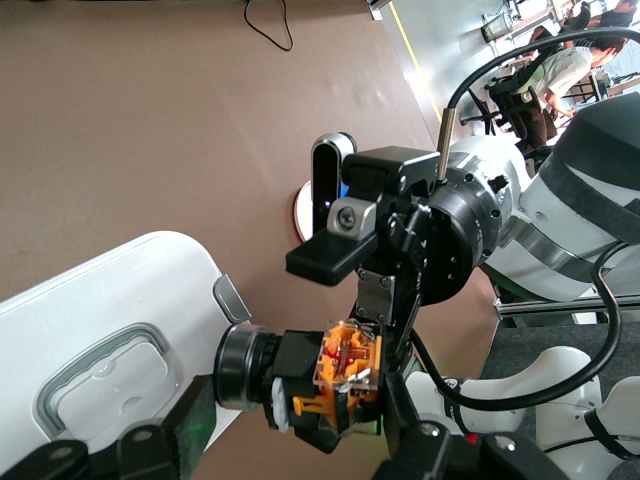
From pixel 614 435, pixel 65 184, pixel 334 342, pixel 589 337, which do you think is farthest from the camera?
pixel 589 337

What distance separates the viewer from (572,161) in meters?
0.26

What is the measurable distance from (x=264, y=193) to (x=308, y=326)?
28.2 centimetres

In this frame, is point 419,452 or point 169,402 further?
point 169,402

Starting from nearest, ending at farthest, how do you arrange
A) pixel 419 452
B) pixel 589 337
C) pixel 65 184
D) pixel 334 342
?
pixel 419 452 < pixel 334 342 < pixel 65 184 < pixel 589 337

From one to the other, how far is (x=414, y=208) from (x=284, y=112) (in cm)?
71.8

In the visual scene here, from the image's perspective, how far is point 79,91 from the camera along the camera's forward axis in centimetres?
55.8

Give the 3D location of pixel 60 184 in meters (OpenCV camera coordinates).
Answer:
(-0.352, -0.080, 0.514)

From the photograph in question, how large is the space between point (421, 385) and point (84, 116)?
2.914ft

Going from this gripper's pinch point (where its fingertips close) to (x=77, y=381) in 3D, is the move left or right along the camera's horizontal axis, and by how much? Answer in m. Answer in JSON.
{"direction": "left", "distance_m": 0.218}

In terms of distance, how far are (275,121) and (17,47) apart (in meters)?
0.44

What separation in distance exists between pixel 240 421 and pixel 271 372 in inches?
22.08

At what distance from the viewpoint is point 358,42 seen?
3.774 ft

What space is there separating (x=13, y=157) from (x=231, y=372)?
0.52 m

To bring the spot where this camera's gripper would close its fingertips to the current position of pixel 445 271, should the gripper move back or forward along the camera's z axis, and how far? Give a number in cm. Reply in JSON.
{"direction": "forward", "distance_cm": 7.8}

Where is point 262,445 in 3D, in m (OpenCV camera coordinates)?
(-0.103, 0.342, 0.653)

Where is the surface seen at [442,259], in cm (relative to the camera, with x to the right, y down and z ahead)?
(7.4, 1.0, 24.0)

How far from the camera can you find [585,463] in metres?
0.63

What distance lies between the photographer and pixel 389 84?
4.056 feet

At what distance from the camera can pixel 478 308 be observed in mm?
1369

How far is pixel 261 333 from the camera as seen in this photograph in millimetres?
156

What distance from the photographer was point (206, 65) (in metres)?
0.73

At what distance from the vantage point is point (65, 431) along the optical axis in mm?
344

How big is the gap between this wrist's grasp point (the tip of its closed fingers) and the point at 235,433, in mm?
536

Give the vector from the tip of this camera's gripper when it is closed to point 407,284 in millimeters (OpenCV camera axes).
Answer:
(60, -38, 67)

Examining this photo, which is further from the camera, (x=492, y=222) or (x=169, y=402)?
(x=169, y=402)

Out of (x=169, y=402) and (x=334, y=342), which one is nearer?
(x=334, y=342)
